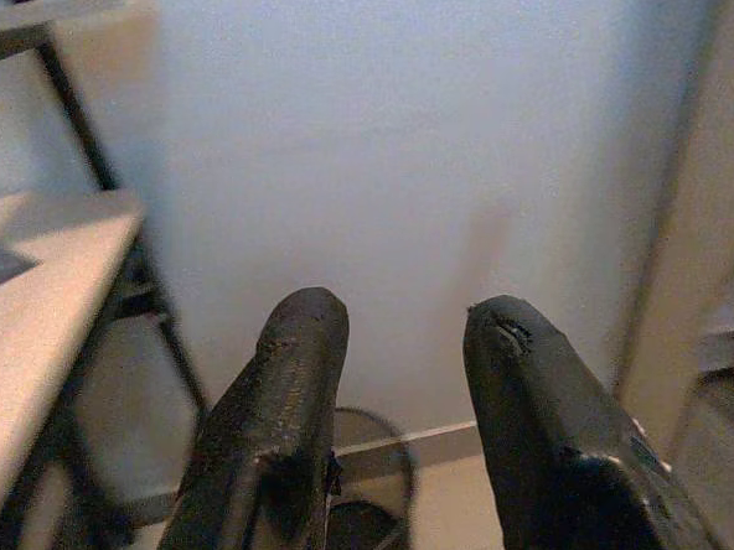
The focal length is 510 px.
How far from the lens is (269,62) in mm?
546

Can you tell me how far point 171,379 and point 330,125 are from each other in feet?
1.447

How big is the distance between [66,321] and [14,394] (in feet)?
0.229

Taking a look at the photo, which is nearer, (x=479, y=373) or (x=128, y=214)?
(x=479, y=373)

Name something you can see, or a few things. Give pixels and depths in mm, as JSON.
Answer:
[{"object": "wastebasket", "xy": [368, 501], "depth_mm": 892}]

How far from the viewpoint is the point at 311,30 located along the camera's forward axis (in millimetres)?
536

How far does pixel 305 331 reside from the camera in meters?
0.079

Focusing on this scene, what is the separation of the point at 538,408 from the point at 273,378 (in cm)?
3.5

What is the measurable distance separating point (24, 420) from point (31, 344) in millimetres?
74

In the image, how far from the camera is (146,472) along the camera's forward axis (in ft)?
2.831

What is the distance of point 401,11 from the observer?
0.541 meters

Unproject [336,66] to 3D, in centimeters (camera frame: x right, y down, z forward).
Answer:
(-3.3, -23.0, 56.1)

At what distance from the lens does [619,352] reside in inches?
36.01

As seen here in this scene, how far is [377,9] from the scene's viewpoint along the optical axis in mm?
536

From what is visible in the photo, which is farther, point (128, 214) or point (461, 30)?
point (461, 30)

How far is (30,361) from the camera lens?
33.7 cm

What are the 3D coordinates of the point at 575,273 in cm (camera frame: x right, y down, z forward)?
(33.0, -0.3, 80.6)
